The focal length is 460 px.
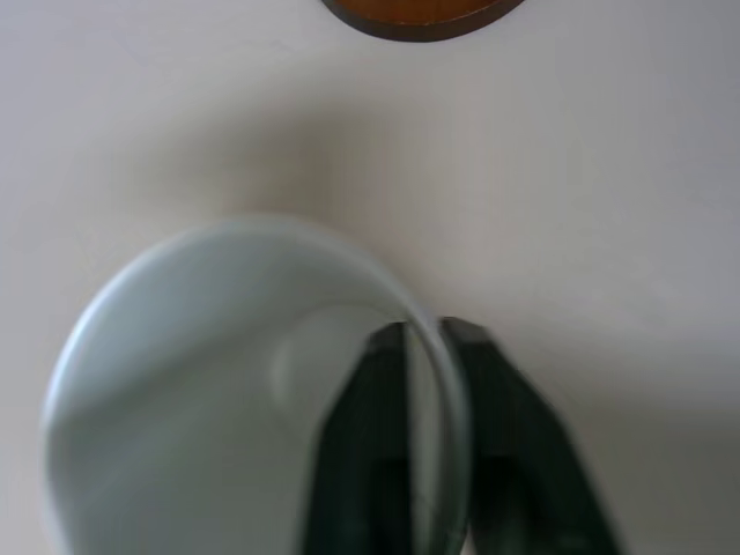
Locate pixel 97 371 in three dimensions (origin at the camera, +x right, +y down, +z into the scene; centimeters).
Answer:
(-5.7, 1.9, 9.4)

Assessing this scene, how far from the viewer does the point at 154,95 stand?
0.187 metres

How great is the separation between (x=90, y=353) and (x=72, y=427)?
0.015m

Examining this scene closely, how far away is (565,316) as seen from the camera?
0.487ft

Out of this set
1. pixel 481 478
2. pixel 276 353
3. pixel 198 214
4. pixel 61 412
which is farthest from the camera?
pixel 198 214

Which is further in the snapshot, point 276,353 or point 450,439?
point 276,353

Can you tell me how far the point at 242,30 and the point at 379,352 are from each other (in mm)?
160

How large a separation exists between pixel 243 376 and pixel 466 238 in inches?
3.33

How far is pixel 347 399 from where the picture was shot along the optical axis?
0.071m

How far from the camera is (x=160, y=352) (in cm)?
10.1

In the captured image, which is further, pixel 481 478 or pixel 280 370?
pixel 280 370

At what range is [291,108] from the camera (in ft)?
0.567

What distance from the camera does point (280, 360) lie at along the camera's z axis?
13.7 cm

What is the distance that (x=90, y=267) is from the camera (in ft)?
0.621

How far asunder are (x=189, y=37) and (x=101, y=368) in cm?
15.1

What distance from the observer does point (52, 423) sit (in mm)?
90

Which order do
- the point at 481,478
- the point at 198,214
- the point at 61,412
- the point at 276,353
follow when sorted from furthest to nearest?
the point at 198,214 > the point at 276,353 > the point at 61,412 > the point at 481,478

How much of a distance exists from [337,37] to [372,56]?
0.017m

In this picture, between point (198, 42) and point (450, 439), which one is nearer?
point (450, 439)

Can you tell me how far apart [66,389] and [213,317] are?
0.032 metres

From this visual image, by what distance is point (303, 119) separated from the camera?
17.1cm

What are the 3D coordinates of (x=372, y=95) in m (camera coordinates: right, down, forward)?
(0.001, -0.067, 0.166)

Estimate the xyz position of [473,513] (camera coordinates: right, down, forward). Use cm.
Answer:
(1.5, 3.5, 6.8)
